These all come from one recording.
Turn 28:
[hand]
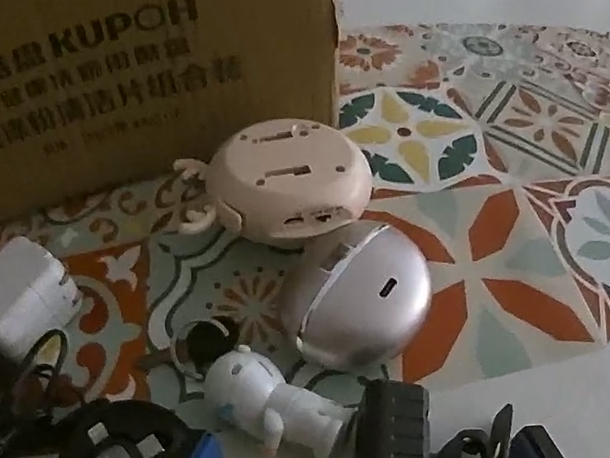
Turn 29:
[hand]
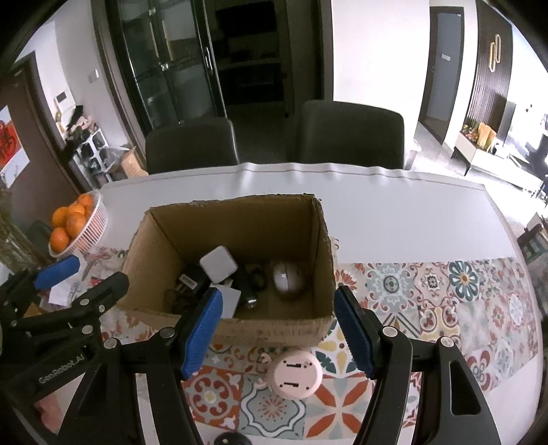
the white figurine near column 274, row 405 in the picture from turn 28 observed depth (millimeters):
155
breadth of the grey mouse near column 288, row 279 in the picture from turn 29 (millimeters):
48
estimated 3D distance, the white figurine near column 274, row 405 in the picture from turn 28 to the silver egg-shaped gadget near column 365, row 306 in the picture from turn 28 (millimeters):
45
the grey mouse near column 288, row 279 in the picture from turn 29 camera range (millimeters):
304
